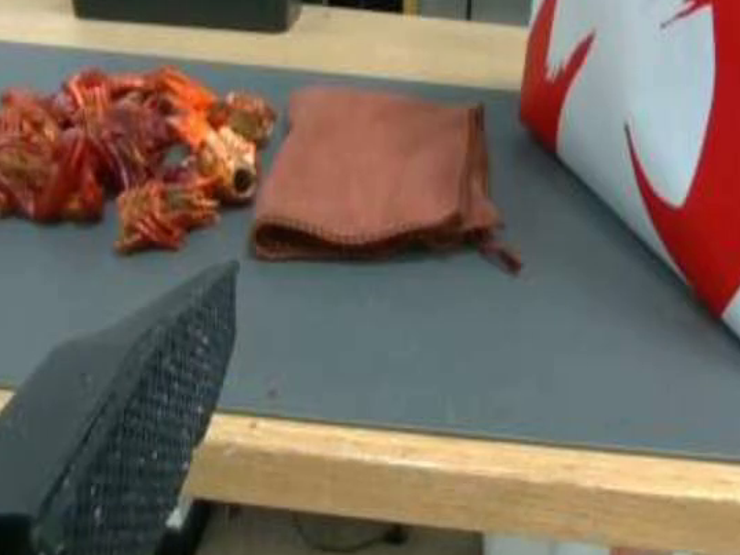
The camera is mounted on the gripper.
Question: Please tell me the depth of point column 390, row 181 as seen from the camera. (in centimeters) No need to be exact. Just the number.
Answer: 40

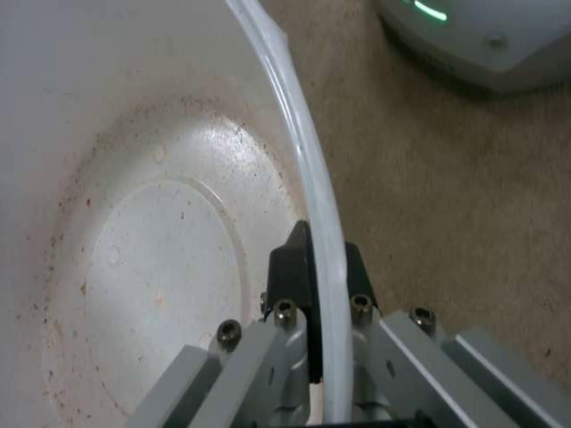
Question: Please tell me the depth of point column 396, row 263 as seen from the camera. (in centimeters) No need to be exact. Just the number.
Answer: 62

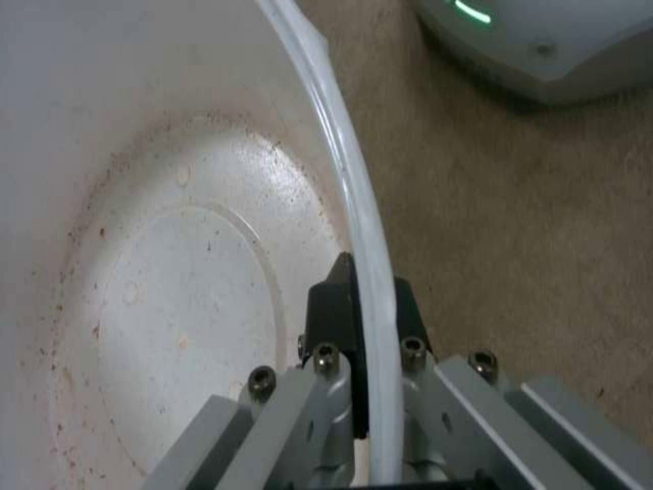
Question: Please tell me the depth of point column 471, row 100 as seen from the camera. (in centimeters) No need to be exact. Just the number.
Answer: 63

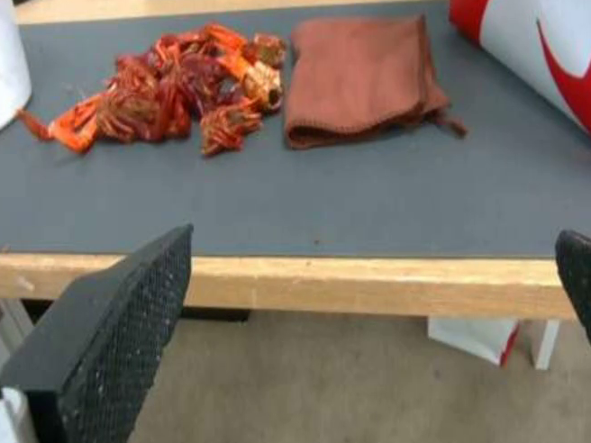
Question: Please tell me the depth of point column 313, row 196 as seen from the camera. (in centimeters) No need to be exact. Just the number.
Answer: 30

